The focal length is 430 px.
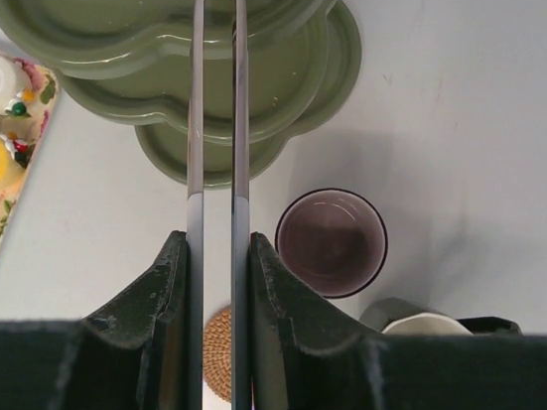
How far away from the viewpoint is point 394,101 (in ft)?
1.443

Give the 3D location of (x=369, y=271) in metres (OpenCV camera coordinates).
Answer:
(0.076, 0.053, 0.358)

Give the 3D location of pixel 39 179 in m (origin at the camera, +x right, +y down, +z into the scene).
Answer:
(-0.260, -0.028, 0.448)

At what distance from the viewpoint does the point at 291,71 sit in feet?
0.982

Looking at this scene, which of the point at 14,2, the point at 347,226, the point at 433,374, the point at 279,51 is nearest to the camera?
the point at 433,374

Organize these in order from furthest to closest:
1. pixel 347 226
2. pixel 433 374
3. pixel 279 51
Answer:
pixel 347 226
pixel 279 51
pixel 433 374

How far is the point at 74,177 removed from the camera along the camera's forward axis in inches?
17.59

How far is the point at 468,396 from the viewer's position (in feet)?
0.108

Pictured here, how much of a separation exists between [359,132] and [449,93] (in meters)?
0.094

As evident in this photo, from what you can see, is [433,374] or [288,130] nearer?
[433,374]

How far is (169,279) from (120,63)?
0.142 m

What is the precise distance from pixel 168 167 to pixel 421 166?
0.253m

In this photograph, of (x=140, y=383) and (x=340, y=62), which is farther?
(x=340, y=62)

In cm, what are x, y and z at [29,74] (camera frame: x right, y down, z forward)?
(-27.1, -14.5, 44.4)

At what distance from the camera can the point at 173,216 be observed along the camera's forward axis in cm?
44.3

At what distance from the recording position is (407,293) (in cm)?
43.3

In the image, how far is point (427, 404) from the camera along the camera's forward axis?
1.27 inches

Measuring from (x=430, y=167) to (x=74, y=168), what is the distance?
370mm

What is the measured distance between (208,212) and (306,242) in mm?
103

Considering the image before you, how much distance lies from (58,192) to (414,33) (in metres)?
0.409

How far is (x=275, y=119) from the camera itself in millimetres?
305

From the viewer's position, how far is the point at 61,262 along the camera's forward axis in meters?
0.444
